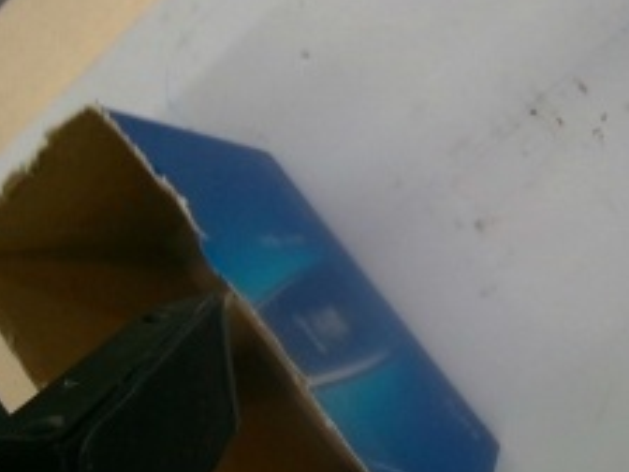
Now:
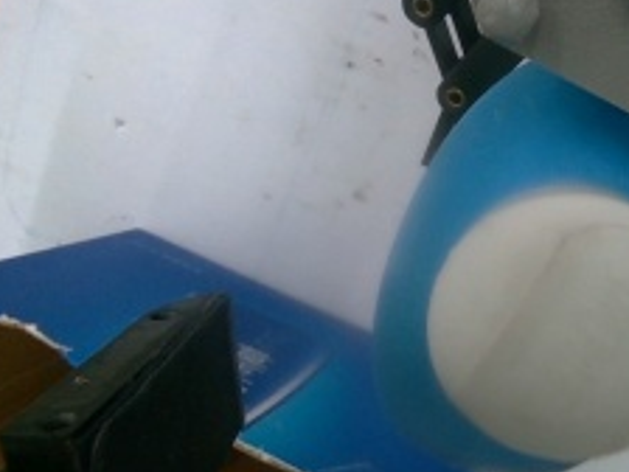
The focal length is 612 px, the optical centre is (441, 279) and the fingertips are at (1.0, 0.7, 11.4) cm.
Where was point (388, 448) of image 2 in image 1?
[426, 465]
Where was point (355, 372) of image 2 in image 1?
[407, 381]
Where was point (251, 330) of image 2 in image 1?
[337, 298]
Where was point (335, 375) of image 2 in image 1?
[394, 374]
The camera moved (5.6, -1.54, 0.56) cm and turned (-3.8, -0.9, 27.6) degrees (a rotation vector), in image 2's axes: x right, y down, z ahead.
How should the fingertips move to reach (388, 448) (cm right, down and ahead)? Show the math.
Match in image 1: (426, 465)
Lens distortion: small
Corrected for the turn = (426, 465) rotated by (3.8, 0.9, -27.6) degrees = (512, 407)
Disparity in x = 512 - 388 = 124 px
Pixels from centre = 512 - 441 = 71 px
Depth = (focal length × move right - pixels from centre × move ahead) / disparity = (612 × 5.6 - 71 × 0.56) / 124 = (3427.2 - 39.76) / 124 = 3387.44 / 124 = 27.3 cm
Right of the camera = (x - centre x) × depth / focal length = (388 - 441) × 27.3 / 612 = -2.4 cm
Down from the camera = (y - centre y) × depth / focal length = (448 - 279) × 27.3 / 612 = 7.5 cm
From the fingertips = (right, down, depth) - fingertips = (-2.4, 7.5, 27.3) - (1.0, 0.7, 11.4) = (-3.4, 6.8, 15.9) cm
Between the fingers? no
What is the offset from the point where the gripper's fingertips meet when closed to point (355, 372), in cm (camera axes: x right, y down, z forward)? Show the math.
Match in image 1: (407, 381)
Lens distortion: small
Corrected for the turn = (407, 381) rotated by (3.8, 0.9, -27.6) degrees = (458, 343)
Disparity in x = 458 - 355 = 103 px
Pixels from centre = 458 - 441 = 17 px
Depth = (focal length × move right - pixels from centre × move ahead) / disparity = (612 × 5.6 - 17 × 0.56) / 103 = (3427.2 - 9.52) / 103 = 3417.68 / 103 = 33.2 cm
Right of the camera = (x - centre x) × depth / focal length = (355 - 441) × 33.2 / 612 = -4.7 cm
Down from the camera = (y - centre y) × depth / focal length = (372 - 279) × 33.2 / 612 = 5.0 cm
From the fingertips = (right, down, depth) - fingertips = (-4.7, 5.0, 33.2) - (1.0, 0.7, 11.4) = (-5.7, 4.3, 21.8) cm
Between the fingers? no
